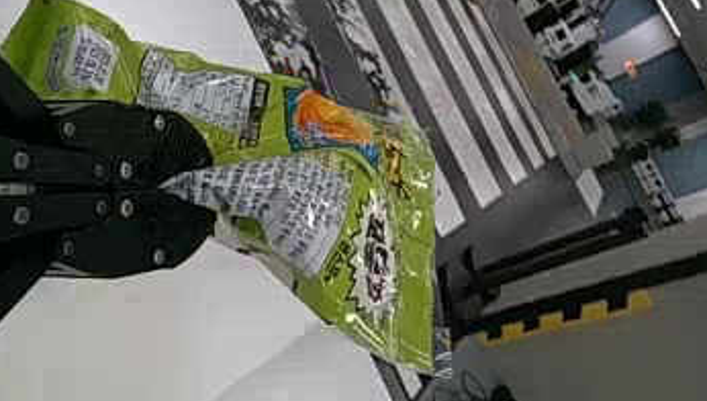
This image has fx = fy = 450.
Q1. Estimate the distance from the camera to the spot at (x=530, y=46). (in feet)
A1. 21.2

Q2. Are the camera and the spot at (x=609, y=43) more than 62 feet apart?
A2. no

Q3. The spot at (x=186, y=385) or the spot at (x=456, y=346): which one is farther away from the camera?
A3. spot at (x=456, y=346)

